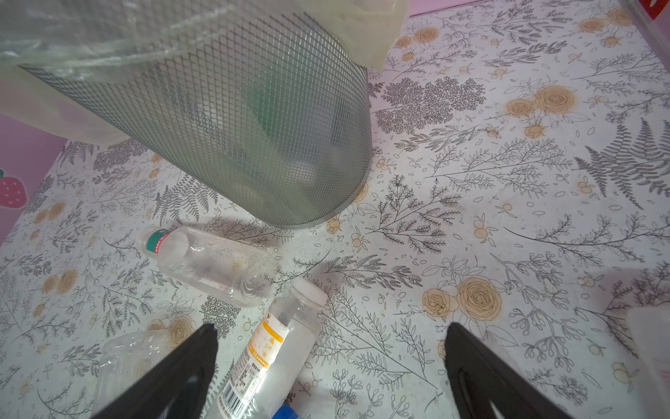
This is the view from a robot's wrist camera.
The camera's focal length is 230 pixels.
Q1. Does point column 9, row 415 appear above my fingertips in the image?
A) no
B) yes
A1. A

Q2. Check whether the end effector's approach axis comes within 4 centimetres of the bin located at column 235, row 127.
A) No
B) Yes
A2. A

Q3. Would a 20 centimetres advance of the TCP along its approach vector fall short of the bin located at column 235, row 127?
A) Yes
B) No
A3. B

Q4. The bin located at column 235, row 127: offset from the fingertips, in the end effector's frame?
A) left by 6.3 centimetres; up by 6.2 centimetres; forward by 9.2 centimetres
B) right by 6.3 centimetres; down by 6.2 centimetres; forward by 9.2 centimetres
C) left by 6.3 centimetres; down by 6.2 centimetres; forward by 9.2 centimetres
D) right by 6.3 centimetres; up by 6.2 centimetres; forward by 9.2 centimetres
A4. A

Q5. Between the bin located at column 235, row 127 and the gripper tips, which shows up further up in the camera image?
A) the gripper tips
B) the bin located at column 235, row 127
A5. B

